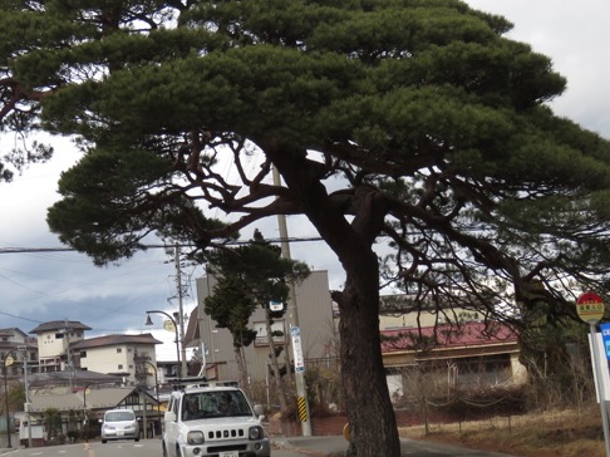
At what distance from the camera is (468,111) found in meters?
13.0

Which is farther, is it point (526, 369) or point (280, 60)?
point (526, 369)

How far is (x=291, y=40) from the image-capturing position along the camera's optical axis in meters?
14.8

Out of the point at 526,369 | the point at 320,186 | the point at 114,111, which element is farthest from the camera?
the point at 526,369

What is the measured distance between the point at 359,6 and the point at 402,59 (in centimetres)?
235

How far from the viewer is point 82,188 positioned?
1513 cm

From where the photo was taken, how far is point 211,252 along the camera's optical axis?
20.4 meters

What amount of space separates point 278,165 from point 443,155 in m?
3.73

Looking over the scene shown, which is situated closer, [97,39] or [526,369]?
[97,39]

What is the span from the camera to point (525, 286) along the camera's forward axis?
59.9 feet

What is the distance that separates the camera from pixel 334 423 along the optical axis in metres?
31.5

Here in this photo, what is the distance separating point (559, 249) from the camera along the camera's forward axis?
628 inches

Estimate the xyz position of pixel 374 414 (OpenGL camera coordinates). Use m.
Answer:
(1.28, -3.44, -17.85)

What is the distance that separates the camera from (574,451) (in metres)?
18.0

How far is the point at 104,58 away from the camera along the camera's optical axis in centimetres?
1325

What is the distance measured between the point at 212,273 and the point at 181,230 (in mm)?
1754

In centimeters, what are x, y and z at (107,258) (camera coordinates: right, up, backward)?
(-378, -56, -1817)

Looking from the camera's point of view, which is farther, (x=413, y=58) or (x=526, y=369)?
(x=526, y=369)

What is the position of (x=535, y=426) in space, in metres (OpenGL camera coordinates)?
(5.30, -4.57, -22.64)

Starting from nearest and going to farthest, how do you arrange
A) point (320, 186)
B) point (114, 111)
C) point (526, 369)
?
1. point (114, 111)
2. point (320, 186)
3. point (526, 369)

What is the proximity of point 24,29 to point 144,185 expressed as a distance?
125 inches

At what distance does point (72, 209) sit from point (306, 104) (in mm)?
4832

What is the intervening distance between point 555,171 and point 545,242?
2125 mm
